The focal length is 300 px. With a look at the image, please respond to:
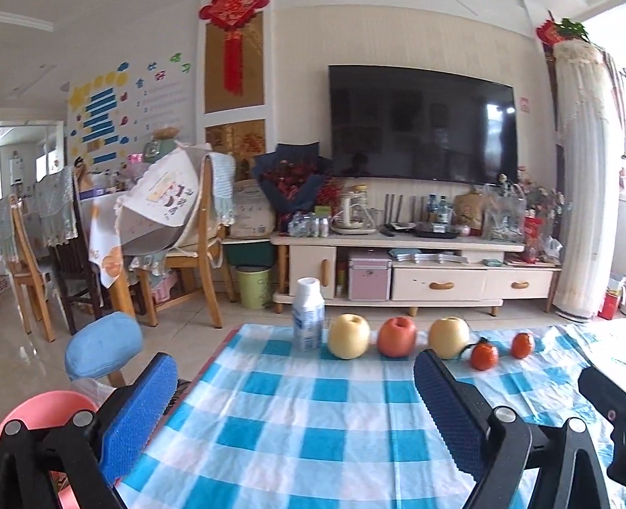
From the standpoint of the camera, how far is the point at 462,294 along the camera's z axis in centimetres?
149.3

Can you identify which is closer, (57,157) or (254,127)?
(254,127)

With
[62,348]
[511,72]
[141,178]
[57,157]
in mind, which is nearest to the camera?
[141,178]

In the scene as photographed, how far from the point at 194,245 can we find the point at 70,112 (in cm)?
213.4

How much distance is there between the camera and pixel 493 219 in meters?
1.470

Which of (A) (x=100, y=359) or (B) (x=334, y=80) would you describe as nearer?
(A) (x=100, y=359)

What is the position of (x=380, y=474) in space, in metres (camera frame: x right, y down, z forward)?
(0.084, 0.256, 0.268)

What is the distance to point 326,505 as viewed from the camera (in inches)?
9.04

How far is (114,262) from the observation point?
1.170 m

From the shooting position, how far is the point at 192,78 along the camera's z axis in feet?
5.438

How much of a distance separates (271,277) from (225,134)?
3.160ft

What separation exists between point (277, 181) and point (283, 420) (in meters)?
1.331

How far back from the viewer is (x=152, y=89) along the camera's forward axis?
170.3 cm

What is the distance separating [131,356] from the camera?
0.647m

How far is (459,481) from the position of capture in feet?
0.779

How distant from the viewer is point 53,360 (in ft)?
3.393

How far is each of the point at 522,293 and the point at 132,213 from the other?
7.061 feet

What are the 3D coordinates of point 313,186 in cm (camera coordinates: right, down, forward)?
(0.2, -36.5, 156.2)

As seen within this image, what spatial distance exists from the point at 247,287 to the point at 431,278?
104.2 cm

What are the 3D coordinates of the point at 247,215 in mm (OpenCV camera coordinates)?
(-380, -233, 1683)

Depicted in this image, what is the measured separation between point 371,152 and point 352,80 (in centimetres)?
46.4

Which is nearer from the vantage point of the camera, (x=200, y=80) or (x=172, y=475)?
(x=172, y=475)

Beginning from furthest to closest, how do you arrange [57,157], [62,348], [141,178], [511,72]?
[57,157]
[511,72]
[62,348]
[141,178]
